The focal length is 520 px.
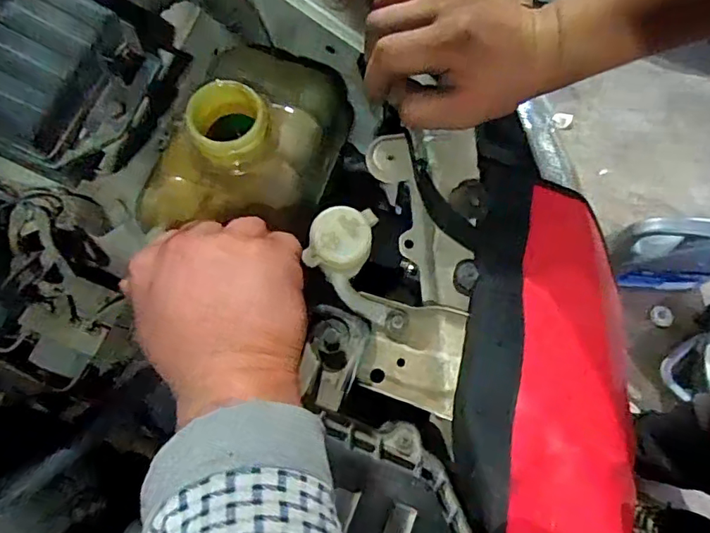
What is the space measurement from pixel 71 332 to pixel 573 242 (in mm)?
486

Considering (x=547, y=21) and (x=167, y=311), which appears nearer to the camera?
(x=167, y=311)

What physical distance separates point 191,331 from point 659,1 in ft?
1.050

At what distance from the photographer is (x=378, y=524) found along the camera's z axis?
290 mm

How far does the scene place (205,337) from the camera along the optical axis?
9.96 inches

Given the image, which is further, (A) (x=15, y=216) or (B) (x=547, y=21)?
(A) (x=15, y=216)

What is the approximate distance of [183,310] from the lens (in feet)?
0.845

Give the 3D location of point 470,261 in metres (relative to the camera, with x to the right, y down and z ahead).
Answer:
(0.082, -0.003, 0.366)

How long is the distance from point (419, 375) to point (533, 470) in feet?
0.312

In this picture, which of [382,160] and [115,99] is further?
[382,160]

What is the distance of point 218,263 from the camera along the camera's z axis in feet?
0.860

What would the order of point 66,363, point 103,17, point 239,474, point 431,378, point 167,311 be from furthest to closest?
1. point 66,363
2. point 431,378
3. point 103,17
4. point 167,311
5. point 239,474

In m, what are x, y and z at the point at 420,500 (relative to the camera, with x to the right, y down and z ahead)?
(0.039, 0.137, 0.304)

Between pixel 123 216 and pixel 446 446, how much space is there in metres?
0.330

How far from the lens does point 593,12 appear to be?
12.57 inches

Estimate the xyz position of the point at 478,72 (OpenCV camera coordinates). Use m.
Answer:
(0.075, -0.118, 0.316)

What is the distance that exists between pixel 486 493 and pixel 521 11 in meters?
0.307

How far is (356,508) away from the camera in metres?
0.285

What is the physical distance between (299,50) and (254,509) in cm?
40.5

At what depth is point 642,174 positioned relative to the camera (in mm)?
1277

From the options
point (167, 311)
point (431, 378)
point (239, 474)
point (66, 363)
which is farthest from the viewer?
point (66, 363)

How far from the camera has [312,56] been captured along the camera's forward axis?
0.479 m

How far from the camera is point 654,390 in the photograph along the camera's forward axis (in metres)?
1.095
